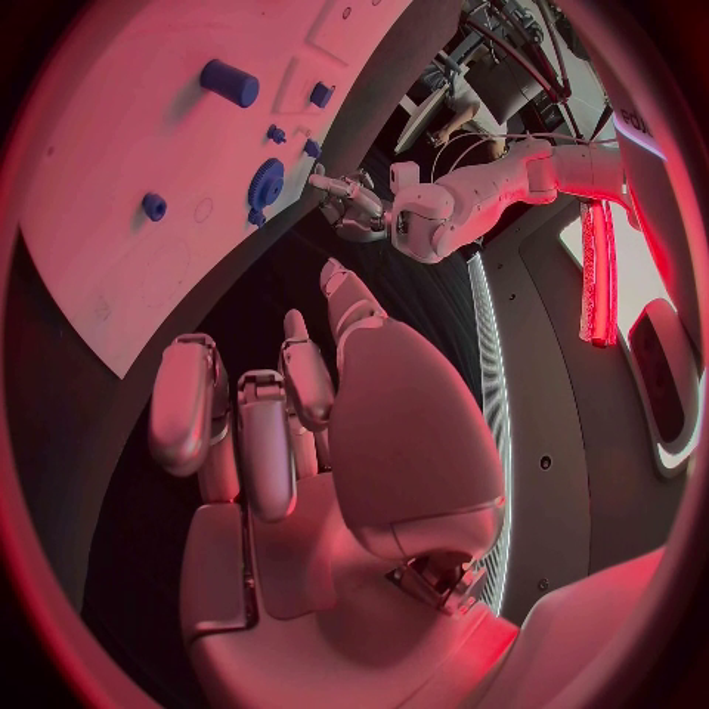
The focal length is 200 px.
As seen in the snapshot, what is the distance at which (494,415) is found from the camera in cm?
119.1

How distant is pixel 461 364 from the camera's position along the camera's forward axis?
124.9 cm

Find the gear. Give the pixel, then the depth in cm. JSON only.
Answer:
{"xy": [266, 185], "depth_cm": 19.8}

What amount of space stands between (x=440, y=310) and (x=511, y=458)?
0.963 m

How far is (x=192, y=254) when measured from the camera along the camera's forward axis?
0.164 meters

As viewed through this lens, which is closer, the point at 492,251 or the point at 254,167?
the point at 254,167

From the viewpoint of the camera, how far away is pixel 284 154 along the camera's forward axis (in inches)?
8.05

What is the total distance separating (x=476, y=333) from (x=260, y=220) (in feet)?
6.613

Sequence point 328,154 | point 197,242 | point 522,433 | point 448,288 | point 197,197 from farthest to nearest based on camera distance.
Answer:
point 448,288, point 522,433, point 328,154, point 197,242, point 197,197

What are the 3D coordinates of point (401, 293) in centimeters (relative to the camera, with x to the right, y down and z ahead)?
(29.1, -27.7, 107.5)

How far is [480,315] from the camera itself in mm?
1869

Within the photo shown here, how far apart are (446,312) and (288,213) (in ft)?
4.424

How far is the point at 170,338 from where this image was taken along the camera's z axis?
0.203m

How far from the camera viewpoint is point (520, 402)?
112.0cm

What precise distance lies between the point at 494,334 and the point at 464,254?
4.566 ft

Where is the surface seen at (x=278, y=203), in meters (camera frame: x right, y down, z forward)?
(-0.119, -0.204, 0.286)

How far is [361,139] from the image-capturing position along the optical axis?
0.426 meters

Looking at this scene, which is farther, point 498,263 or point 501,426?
point 498,263
